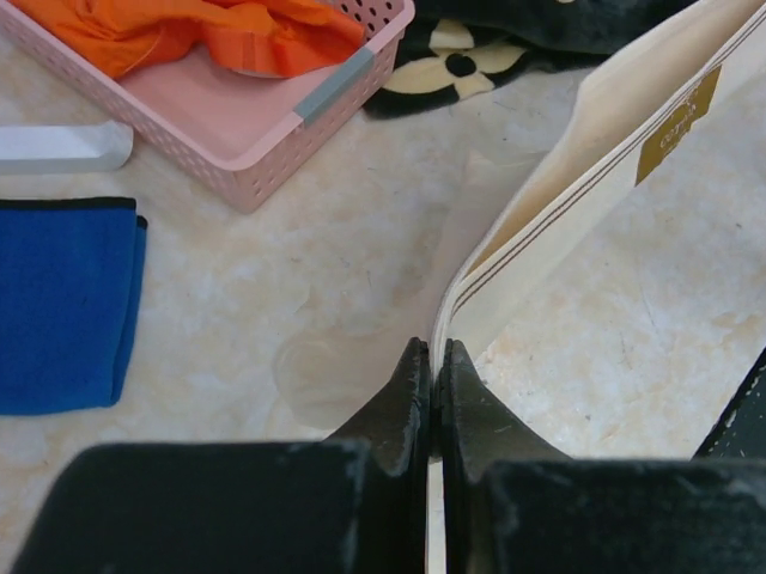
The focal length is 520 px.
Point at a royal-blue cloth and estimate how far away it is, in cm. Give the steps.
Position in the image: (32, 263)
Opposite edges: (30, 414), (34, 201)
Apparent size = sqrt((34 - 30)^2 + (414 - 201)^2) = 213 px
Physical size: about 14.8 cm
Distance = focal length * physical size / apparent size = 520 * 14.8 / 213 = 36.1 cm
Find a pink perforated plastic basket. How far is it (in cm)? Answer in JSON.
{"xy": [237, 126], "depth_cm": 42.9}
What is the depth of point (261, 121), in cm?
43.5
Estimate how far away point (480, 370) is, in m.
0.40
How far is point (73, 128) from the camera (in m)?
0.39
